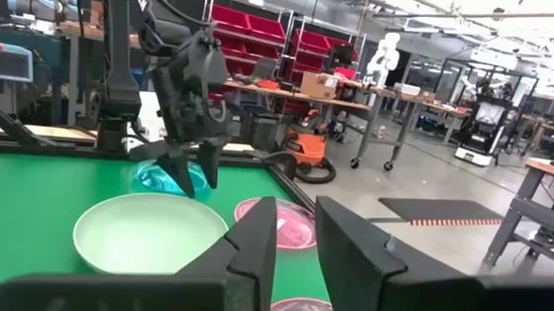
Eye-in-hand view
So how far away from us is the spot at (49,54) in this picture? The depth is 217.4 centimetres.
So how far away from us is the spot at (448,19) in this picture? The depth is 553.5 centimetres.
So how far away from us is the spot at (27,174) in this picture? The depth is 51.5 centimetres.
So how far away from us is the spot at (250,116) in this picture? The depth is 297.9 centimetres.
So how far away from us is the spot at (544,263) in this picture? The depth is 261.3 centimetres.
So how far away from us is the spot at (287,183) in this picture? The depth is 69.7 centimetres.
